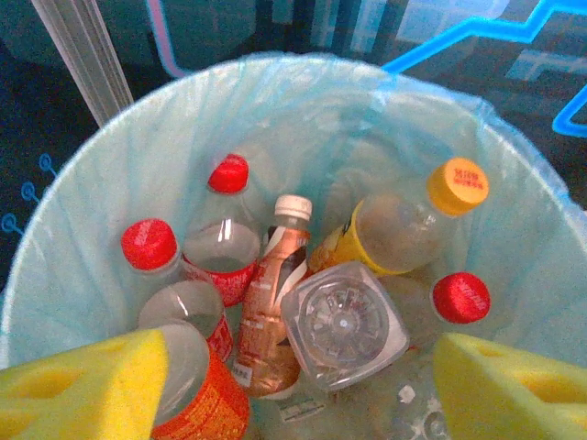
farther from camera (point x=101, y=203 vs point x=310, y=43) ... point x=310, y=43
point x=426, y=134 depth value ... 22.7 cm
point x=296, y=236 vs point x=40, y=260 closest ... point x=40, y=260
